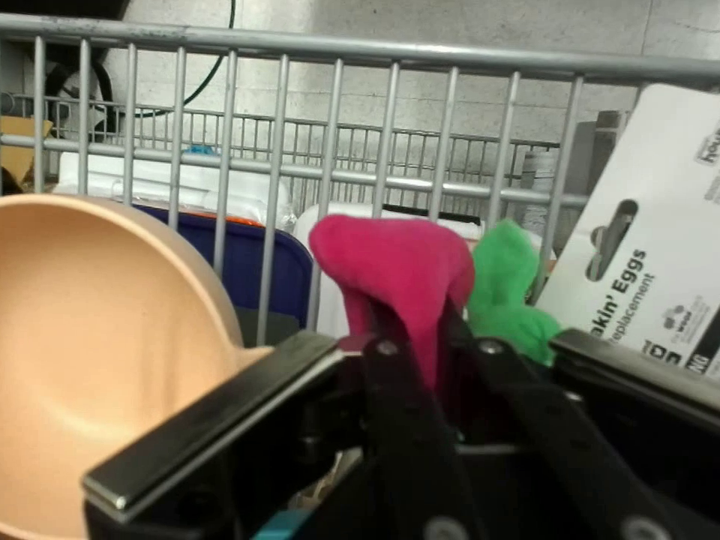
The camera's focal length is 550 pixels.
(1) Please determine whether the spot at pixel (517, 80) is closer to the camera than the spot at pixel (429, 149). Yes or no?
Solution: Yes.
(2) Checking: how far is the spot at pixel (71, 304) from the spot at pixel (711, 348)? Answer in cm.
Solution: 22.0 centimeters.
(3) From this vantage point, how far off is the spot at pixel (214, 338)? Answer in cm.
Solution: 18.9 centimeters.
